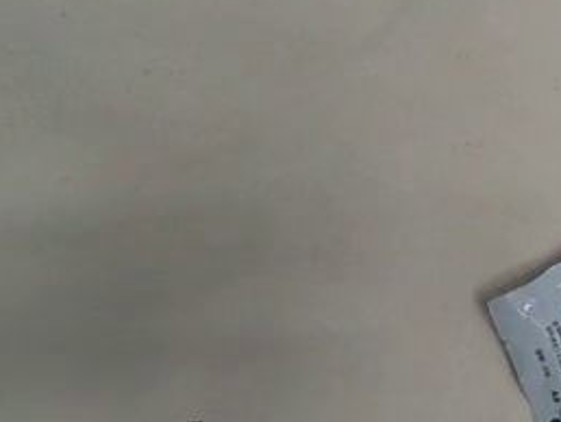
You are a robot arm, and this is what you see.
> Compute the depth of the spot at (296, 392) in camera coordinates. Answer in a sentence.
The spot at (296, 392) sits 19.7 centimeters from the camera.
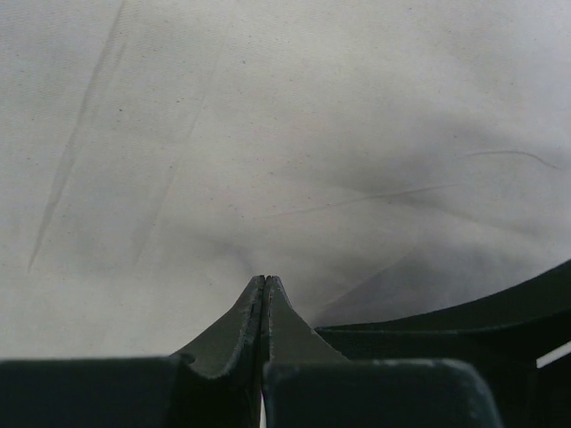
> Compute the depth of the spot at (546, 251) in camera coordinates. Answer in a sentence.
The spot at (546, 251) sits 19.6 centimeters from the camera.
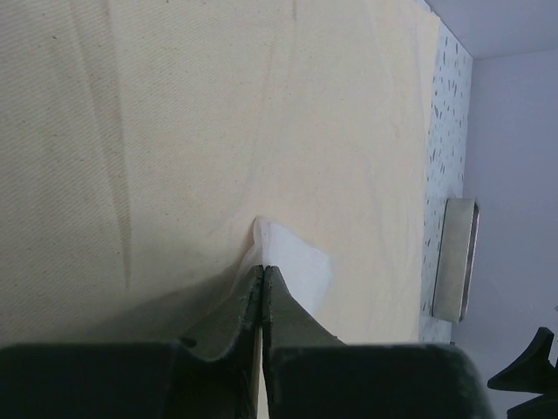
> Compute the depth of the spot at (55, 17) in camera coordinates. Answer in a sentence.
The spot at (55, 17) sits 8.0 centimeters from the camera.
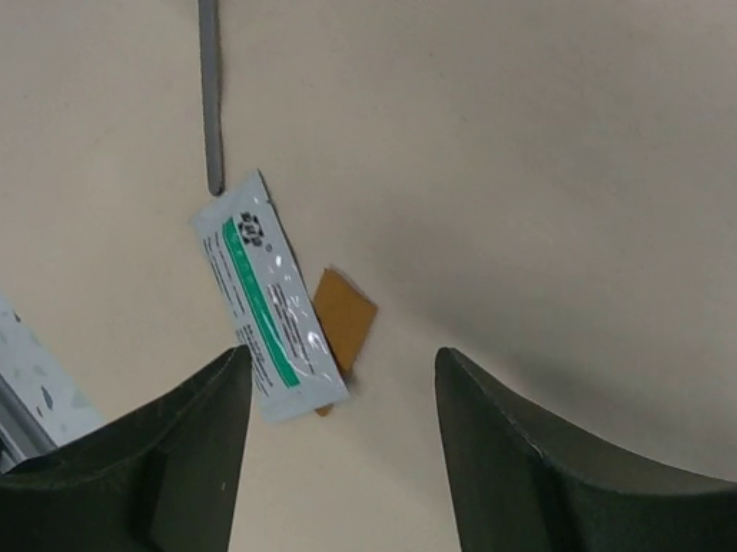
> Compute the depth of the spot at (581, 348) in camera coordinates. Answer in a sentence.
The spot at (581, 348) sits 16.7 centimeters from the camera.
